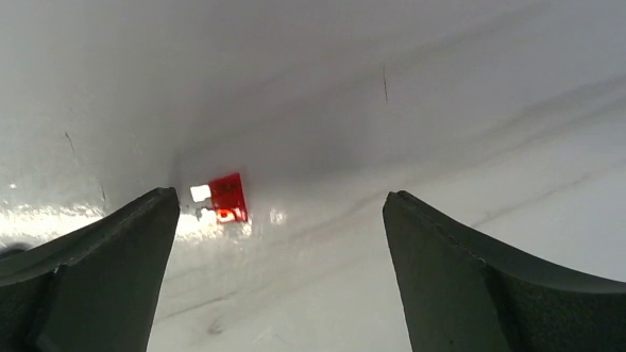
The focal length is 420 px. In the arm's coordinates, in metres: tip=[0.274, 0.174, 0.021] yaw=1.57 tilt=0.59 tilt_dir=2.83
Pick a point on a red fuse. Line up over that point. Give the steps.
Red fuse: at (227, 199)
Where the gripper would land: (268, 187)
Offset right in the image: about -0.016 m
Offset up in the image: about -0.004 m
Image right, in the arm's axes = (cos(yaw), sin(yaw)) = (cos(1.57), sin(1.57)) = (0.001, 1.000)
Image up, in the arm's axes = (-sin(yaw), cos(yaw)) = (-1.000, 0.001)
Move = offset right * image right + offset up * image up = -0.016 * (0.001, 1.000) + (-0.004) * (-1.000, 0.001) = (0.004, -0.016) m
Target = tip + move = (0.274, 0.174) + (0.004, -0.016) = (0.278, 0.158) m
Length of the move = sqrt(0.004^2 + (-0.016)^2) = 0.016 m
Lined up before the move (within 0.02 m)? 0.016 < 0.02, so yes
